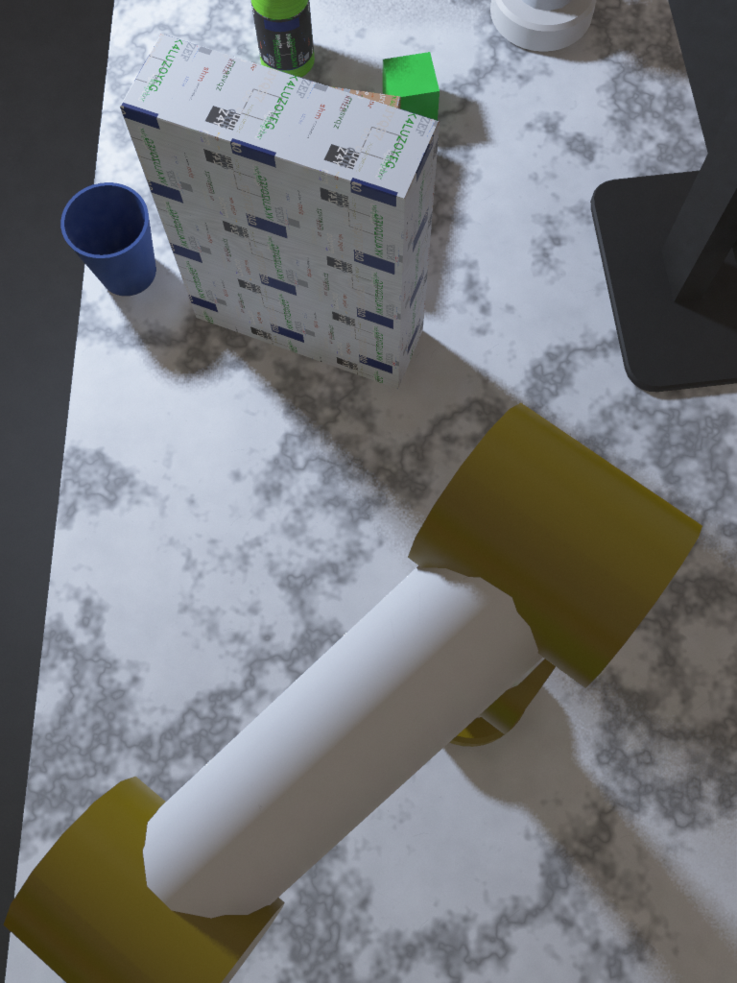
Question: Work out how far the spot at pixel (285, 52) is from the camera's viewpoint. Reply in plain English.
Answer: The distance from the camera to the spot at pixel (285, 52) is 983 millimetres.

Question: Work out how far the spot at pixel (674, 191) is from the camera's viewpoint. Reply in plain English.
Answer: The distance from the camera to the spot at pixel (674, 191) is 962 millimetres.

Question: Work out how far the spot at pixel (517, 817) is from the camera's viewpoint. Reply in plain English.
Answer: The distance from the camera to the spot at pixel (517, 817) is 795 millimetres.

